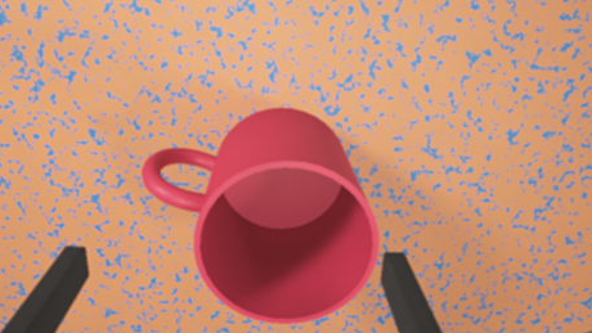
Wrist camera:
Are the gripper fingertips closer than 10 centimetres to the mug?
Nope.
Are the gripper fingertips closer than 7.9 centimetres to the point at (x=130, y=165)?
Nope.
